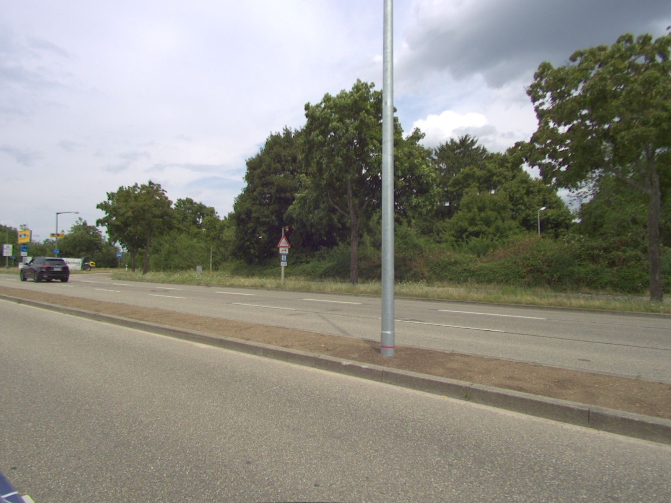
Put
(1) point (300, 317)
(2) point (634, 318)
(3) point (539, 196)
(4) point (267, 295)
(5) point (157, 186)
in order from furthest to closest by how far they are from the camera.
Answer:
1. (3) point (539, 196)
2. (5) point (157, 186)
3. (4) point (267, 295)
4. (2) point (634, 318)
5. (1) point (300, 317)

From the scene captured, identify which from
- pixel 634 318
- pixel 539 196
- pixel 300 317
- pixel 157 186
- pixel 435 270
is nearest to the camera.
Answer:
pixel 300 317

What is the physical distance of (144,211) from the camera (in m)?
36.1

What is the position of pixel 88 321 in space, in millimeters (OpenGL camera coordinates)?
(-6034, -1657, -9833)

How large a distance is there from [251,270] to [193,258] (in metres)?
13.1

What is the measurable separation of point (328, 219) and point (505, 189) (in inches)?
833

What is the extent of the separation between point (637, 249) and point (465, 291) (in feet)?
27.1

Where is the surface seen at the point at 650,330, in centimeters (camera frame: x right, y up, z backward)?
(702, -171, -987)

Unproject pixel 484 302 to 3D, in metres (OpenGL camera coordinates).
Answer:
(5.67, -1.89, -16.42)

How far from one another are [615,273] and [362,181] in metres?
12.4

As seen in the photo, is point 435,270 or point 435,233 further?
point 435,233

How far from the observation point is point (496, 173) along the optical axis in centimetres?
4218

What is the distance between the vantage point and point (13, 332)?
8497 millimetres

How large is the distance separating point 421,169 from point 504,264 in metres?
7.46

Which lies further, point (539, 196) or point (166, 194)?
point (539, 196)

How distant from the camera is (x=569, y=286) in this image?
20809mm

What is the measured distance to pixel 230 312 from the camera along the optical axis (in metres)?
12.0

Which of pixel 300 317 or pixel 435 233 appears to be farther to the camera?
pixel 435 233

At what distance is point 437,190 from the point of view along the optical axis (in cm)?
2141

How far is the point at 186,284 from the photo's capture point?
29080 mm

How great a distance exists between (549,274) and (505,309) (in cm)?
803

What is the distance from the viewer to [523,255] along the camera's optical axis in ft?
75.0

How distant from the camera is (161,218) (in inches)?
1545
